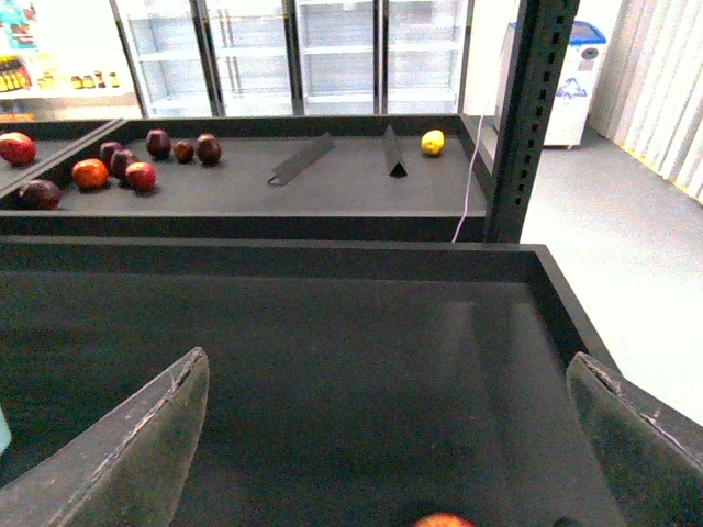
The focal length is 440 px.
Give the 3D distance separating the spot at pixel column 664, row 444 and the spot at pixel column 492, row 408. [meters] 0.547
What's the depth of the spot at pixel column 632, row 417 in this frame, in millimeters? 79
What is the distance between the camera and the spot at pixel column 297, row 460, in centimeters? 52.2
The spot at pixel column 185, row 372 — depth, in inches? 3.4
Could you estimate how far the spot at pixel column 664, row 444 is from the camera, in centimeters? 7.2
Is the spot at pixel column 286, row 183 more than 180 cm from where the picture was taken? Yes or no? no
